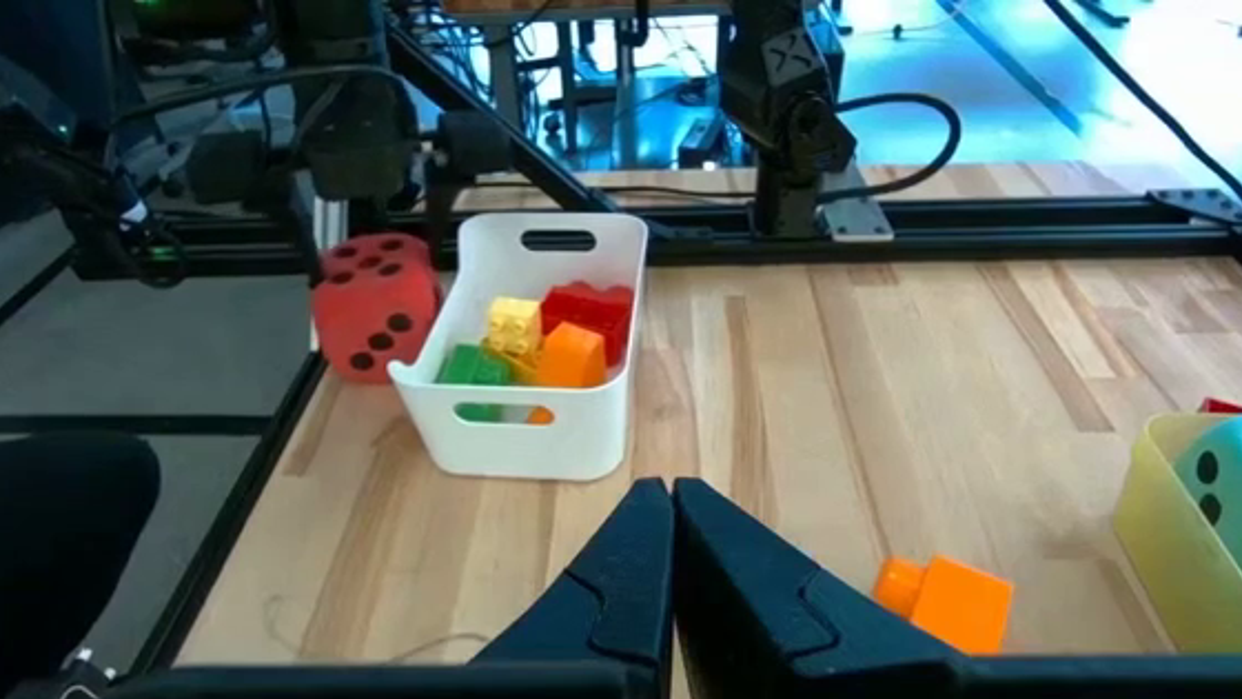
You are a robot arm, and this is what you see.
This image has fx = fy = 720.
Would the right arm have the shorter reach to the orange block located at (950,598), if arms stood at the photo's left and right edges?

yes

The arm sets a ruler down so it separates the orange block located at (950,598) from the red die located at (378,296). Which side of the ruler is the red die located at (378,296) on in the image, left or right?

left

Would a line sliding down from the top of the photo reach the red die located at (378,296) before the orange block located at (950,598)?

yes

